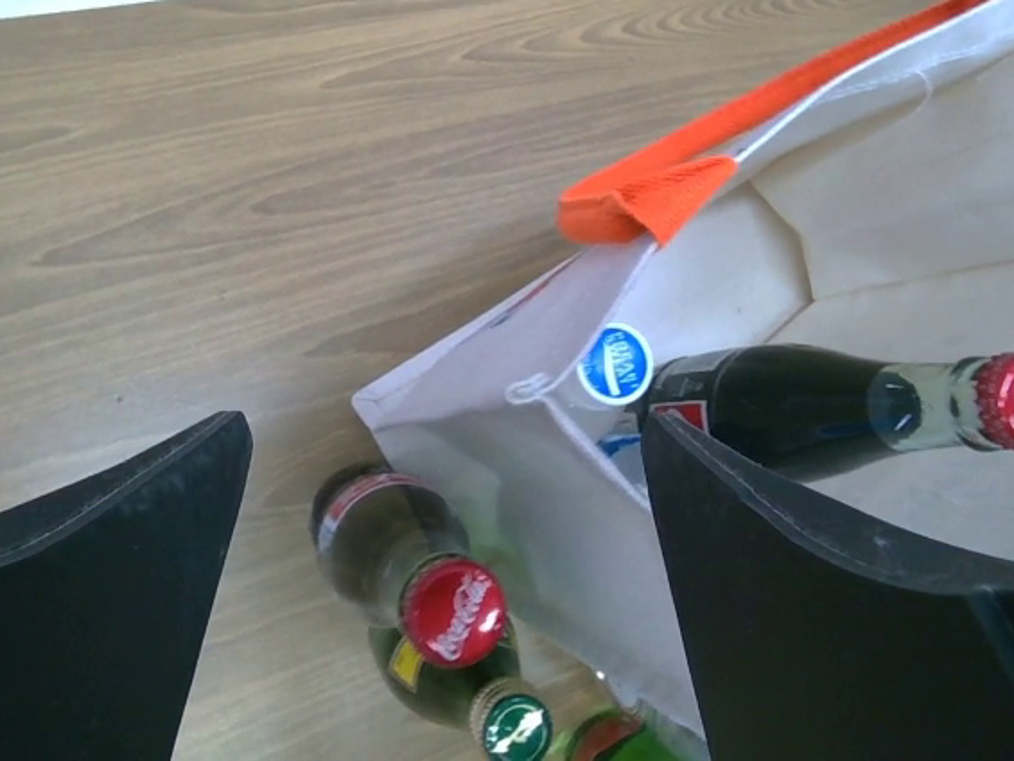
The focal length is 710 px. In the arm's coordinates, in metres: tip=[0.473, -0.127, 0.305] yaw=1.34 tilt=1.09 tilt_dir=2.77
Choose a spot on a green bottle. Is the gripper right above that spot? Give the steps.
Green bottle: pixel (481, 699)
Going straight down, the gripper lands at: (333, 460)
Offset right in the picture ≈ 0.040 m
Offset up in the picture ≈ -0.087 m
Picture right, in the arm's axes = (cos(yaw), sin(yaw)) = (cos(1.34), sin(1.34)) = (0.229, 0.973)
Picture up, in the arm's axes = (-sin(yaw), cos(yaw)) = (-0.973, 0.229)
Move = offset right × picture right + offset up × picture up = 0.040 × (0.229, 0.973) + (-0.087) × (-0.973, 0.229) = (0.094, 0.019) m
Target = tip + move = (0.473, -0.127) + (0.094, 0.019) = (0.567, -0.108) m
Distance to move = √(0.094² + 0.019²) = 0.096 m
Lined up (within 0.02 m)? 0.096 ≥ 0.02, so no
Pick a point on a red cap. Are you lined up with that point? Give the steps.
Red cap: pixel (454, 612)
Going straight down, the gripper lands at: (333, 460)
Offset right in the picture ≈ 0.012 m
Offset up in the picture ≈ -0.044 m
Picture right, in the arm's axes = (cos(yaw), sin(yaw)) = (cos(1.34), sin(1.34)) = (0.229, 0.973)
Picture up, in the arm's axes = (-sin(yaw), cos(yaw)) = (-0.973, 0.229)
Move = offset right × picture right + offset up × picture up = 0.012 × (0.229, 0.973) + (-0.044) × (-0.973, 0.229) = (0.046, 0.002) m
Target = tip + move = (0.473, -0.127) + (0.046, 0.002) = (0.519, -0.125) m
Distance to move = √(0.046² + 0.002²) = 0.046 m
Lined up (within 0.02 m)? 0.046 ≥ 0.02, so no
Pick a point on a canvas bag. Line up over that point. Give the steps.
Canvas bag: pixel (849, 209)
Going straight down, the gripper lands at: (333, 460)
Offset right in the picture ≈ 0.300 m
Offset up in the picture ≈ 0.153 m
Picture right, in the arm's axes = (cos(yaw), sin(yaw)) = (cos(1.34), sin(1.34)) = (0.229, 0.973)
Picture up, in the arm's axes = (-sin(yaw), cos(yaw)) = (-0.973, 0.229)
Move = offset right × picture right + offset up × picture up = 0.300 × (0.229, 0.973) + 0.153 × (-0.973, 0.229) = (-0.080, 0.327) m
Target = tip + move = (0.473, -0.127) + (-0.080, 0.327) = (0.393, 0.200) m
Distance to move = √((-0.080)² + 0.327²) = 0.337 m
Lined up before the move (within 0.02 m)? 0.337 ≥ 0.02, so no
